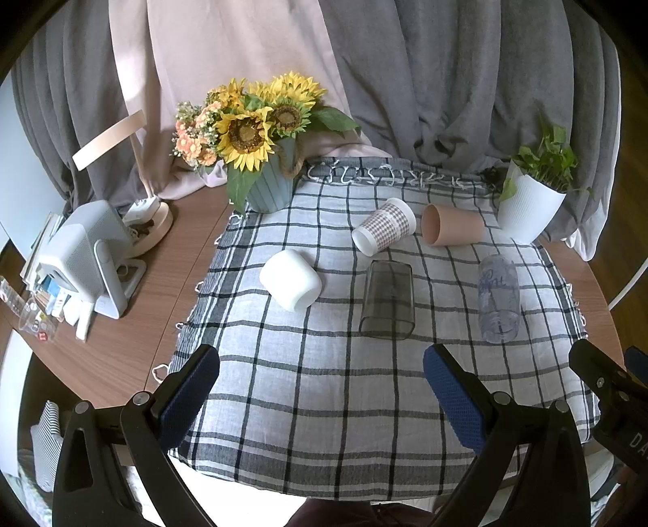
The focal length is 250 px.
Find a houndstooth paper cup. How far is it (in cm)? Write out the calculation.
Position in the image: (392, 222)
Edges: (371, 214), (396, 241)
Size in pixels = √((396 - 371)² + (241 - 214)²) = 37 px
Physical size ≈ 5.9 cm
Distance = focal length × physical size / size in pixels = 250 × 5.9 / 37 = 39.9 cm
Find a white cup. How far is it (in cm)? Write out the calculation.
Position in the image: (286, 275)
Edges: (269, 258), (312, 303)
Size in pixels = √((312 - 269)² + (303 - 258)²) = 62 px
Physical size ≈ 8.3 cm
Distance = focal length × physical size / size in pixels = 250 × 8.3 / 62 = 33.5 cm
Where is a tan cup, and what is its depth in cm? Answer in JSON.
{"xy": [444, 226], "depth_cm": 36.2}
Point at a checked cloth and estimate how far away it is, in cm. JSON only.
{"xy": [311, 407], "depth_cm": 26.4}
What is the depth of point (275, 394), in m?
0.275
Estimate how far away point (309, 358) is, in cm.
30.2
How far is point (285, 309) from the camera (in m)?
0.323
